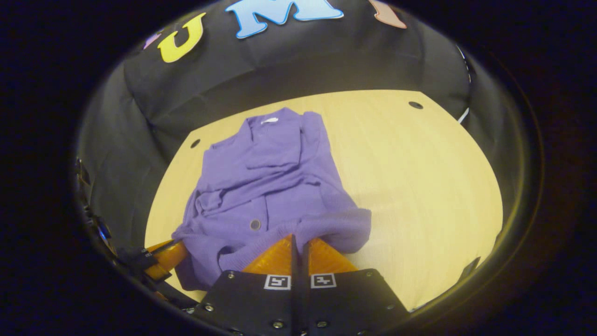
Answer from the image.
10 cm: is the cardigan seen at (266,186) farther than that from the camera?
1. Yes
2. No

1

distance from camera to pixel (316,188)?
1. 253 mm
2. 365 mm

1

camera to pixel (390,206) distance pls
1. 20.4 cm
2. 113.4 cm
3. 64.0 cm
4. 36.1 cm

1

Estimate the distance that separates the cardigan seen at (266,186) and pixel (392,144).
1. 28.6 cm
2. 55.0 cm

1

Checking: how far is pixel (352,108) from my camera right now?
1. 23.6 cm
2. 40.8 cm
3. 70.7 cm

2

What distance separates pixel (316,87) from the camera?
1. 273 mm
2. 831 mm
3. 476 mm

3

